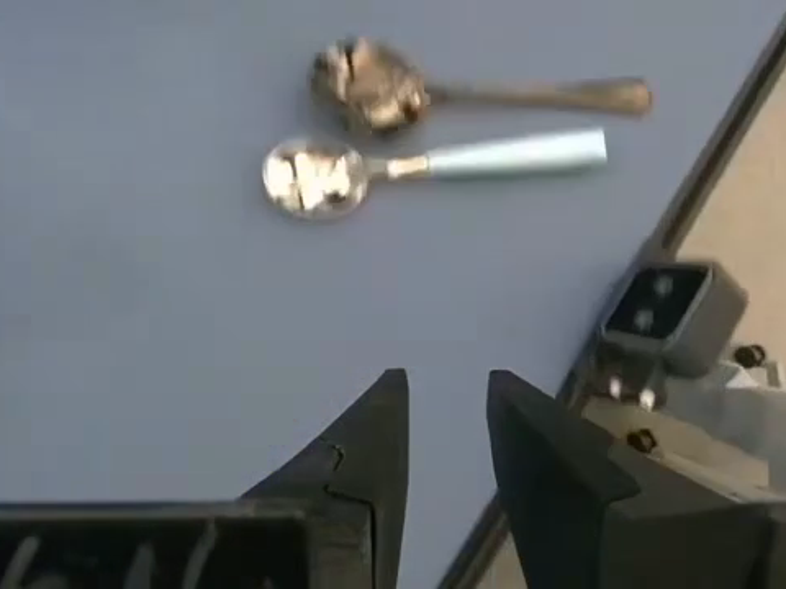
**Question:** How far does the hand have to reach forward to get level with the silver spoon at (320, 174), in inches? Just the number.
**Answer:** 4.9

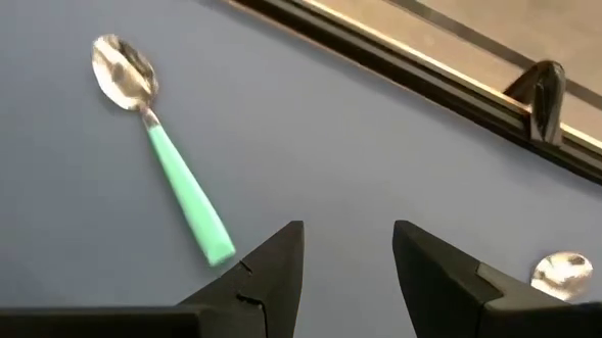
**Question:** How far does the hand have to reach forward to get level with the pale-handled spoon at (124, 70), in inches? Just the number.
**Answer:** 6.7

